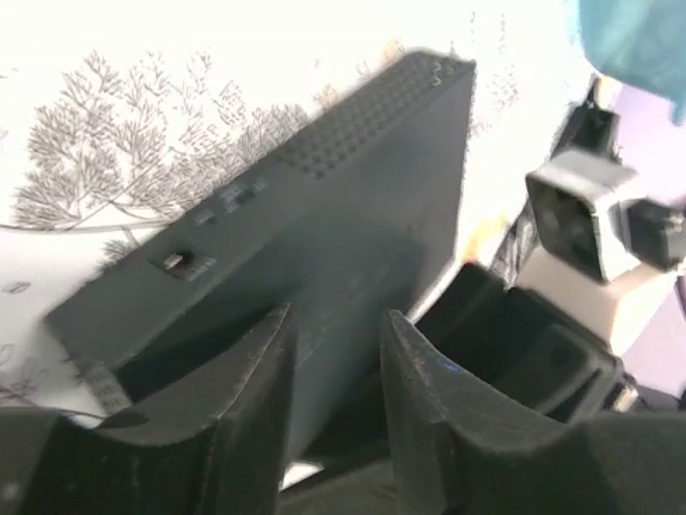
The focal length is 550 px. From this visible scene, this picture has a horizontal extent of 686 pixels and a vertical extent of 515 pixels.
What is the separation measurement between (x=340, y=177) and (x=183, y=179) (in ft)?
0.14

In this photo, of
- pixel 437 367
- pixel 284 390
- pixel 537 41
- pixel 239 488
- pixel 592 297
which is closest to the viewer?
pixel 239 488

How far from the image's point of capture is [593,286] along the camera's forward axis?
211 millimetres

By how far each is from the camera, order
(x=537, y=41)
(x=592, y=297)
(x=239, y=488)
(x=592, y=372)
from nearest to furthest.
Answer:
(x=239, y=488) < (x=592, y=372) < (x=592, y=297) < (x=537, y=41)

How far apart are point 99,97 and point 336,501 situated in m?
0.15

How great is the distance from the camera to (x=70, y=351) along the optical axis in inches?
4.64

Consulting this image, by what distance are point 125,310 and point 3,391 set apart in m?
0.03

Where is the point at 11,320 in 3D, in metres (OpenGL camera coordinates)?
(-0.068, -0.013, -0.112)

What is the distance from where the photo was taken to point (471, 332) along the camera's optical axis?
0.23 meters

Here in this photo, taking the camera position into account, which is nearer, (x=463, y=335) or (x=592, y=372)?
(x=592, y=372)

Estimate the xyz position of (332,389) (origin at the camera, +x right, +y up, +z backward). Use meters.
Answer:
(-0.004, -0.048, -0.200)

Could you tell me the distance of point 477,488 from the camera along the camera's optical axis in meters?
0.05

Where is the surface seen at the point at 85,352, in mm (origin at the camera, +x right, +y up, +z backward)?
(-52, -19, -111)

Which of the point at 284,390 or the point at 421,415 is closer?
the point at 421,415

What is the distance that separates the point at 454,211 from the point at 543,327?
6.1 centimetres

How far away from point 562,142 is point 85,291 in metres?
0.42

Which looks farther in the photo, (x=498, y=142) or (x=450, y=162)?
(x=498, y=142)

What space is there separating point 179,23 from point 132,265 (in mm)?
55

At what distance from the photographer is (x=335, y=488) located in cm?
18.6

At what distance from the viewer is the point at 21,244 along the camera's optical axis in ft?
0.35

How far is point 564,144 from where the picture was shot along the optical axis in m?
0.46

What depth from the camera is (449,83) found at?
0.18 metres

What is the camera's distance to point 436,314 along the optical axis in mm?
236
